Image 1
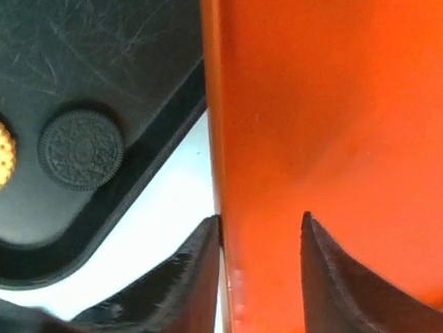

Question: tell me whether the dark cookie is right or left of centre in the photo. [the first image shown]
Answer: left

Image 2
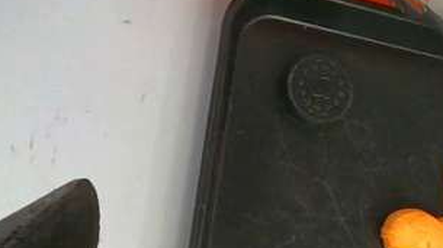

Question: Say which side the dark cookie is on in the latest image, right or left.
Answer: right

